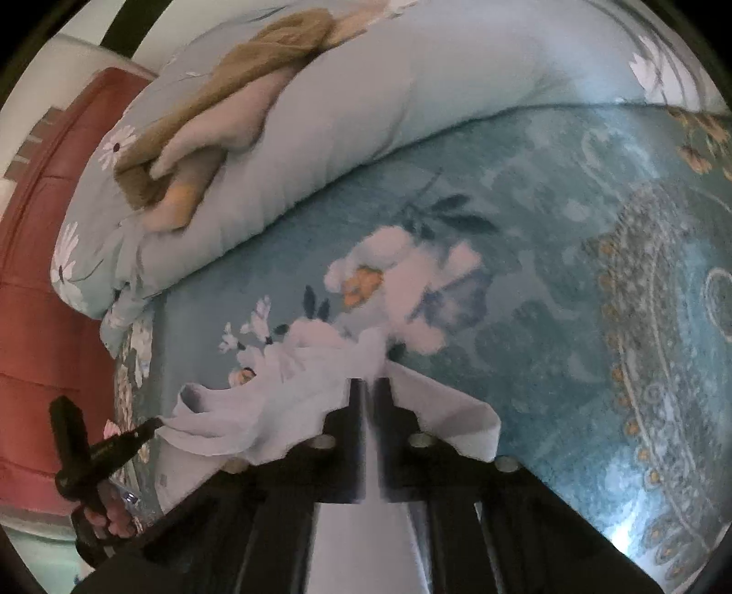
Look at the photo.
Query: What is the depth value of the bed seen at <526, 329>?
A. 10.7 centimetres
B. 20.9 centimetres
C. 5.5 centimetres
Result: A. 10.7 centimetres
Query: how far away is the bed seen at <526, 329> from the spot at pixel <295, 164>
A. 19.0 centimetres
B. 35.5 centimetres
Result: A. 19.0 centimetres
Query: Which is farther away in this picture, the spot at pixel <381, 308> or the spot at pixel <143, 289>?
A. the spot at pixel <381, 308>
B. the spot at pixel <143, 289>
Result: B. the spot at pixel <143, 289>
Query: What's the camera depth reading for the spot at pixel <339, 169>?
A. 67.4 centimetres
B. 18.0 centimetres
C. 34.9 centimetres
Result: B. 18.0 centimetres
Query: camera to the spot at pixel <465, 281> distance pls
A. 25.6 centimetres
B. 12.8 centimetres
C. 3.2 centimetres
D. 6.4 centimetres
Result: B. 12.8 centimetres
